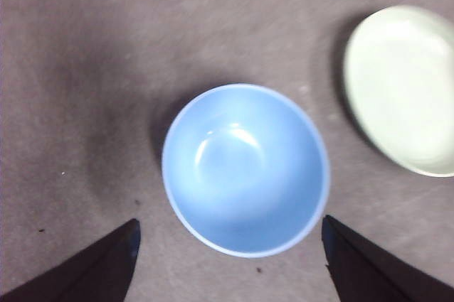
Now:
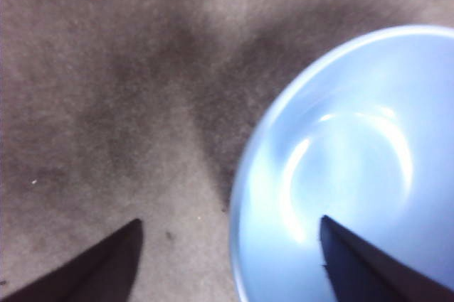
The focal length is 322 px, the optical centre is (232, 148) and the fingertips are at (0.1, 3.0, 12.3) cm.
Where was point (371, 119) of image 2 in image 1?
[237, 131]
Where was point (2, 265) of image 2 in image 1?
[42, 220]
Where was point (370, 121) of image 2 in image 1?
[237, 132]
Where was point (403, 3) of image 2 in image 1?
[255, 80]
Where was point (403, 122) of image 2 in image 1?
[254, 133]
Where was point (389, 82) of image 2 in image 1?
[241, 112]
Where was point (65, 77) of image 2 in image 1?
[81, 119]
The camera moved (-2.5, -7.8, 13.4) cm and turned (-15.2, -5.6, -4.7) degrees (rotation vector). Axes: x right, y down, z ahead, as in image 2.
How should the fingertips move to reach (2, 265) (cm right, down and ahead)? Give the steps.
Match in image 1: (42, 220)
Lens distortion: small
With the camera's turn undone = (42, 220) rotated by (15.2, 5.6, 4.7) degrees = (84, 119)
Parallax in y = 119 - 265 = -146 px
Pixels from centre = 119 - 148 = -29 px
Depth = (focal length × move down - pixels from centre × move ahead) / parallax = (322 × (-7.8) - (-29) × 13.4) / (-146) = (-2511.6 - (-388.6)) / (-146) = -2123 / (-146) = 14.5 cm
Right of the camera = (x - centre x) × depth / focal length = (2 - 232) × 14.5 / 322 = -10.4 cm
Down from the camera = (y - centre y) × depth / focal length = (265 - 148) × 14.5 / 322 = 5.3 cm
Offset = (right, down, depth) - fingertips = (-10.4, 5.3, 14.5) - (0.1, 3.0, 12.3) = (-10.5, 2.3, 2.2) cm
Would the fingertips close on that exact spot? no
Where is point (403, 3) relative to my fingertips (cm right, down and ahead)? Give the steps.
Match in image 1: (255, 80)
Lens distortion: small
With the camera's turn undone = (255, 80) rotated by (15.2, 5.6, 4.7) degrees = (301, -15)
Parallax in x = 301 - 403 = -102 px
Pixels from centre = 301 - 232 = 69 px
Depth = (focal length × move right - pixels from centre × move ahead) / parallax = (322 × (-2.5) - 69 × 13.4) / (-102) = (-805 - 924.6) / (-102) = -1729.6 / (-102) = 17.0 cm
Right of the camera = (x - centre x) × depth / focal length = (403 - 232) × 17.0 / 322 = 9.0 cm
Down from the camera = (y - centre y) × depth / focal length = (3 - 148) × 17.0 / 322 = -7.7 cm
Offset = (right, down, depth) - fingertips = (9.0, -7.7, 17.0) - (0.1, 3.0, 12.3) = (8.9, -10.7, 4.7) cm
Would the fingertips close on that exact spot? no
